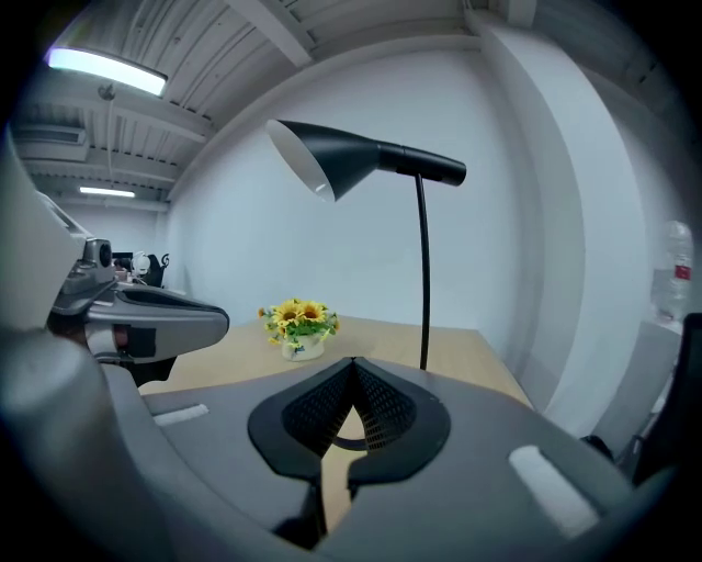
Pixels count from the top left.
Compared with the spot at pixel <441, 324>, the spot at pixel <201, 253> is farther from the lens by 1.0 m.
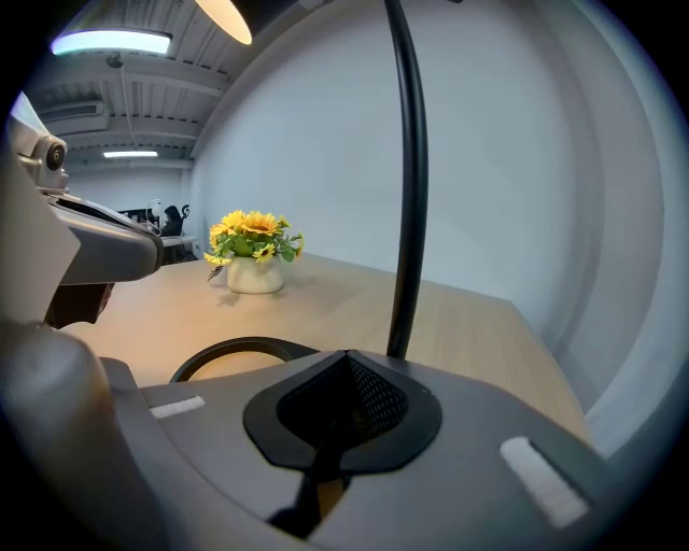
Compared with the spot at pixel <462, 236>, the spot at pixel <247, 205> is farther from the lens by 0.6 m.
